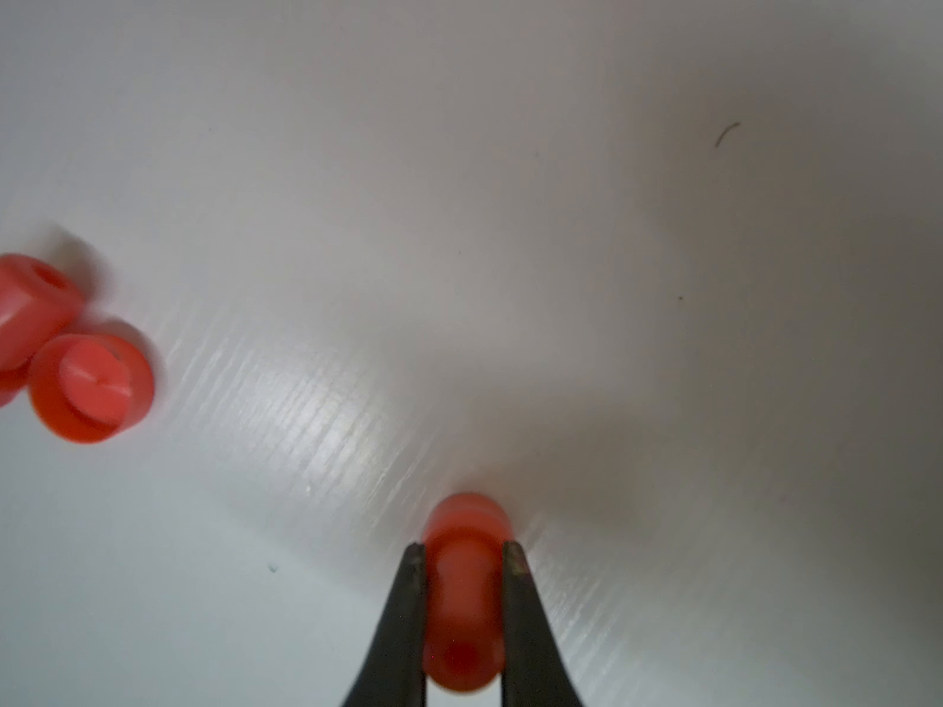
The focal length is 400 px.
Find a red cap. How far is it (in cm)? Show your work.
Location: (90, 374)
Endpoints: (90, 334), (92, 442)
Size in pixels = sqrt((92 - 90)^2 + (442 - 334)^2) = 108 px
Physical size: about 2.4 cm
Distance from the camera = focal length * physical size / size in pixels = 400 * 2.4 / 108 = 8.9 cm
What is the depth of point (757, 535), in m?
0.114
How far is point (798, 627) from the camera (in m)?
0.118
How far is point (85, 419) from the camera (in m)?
0.097
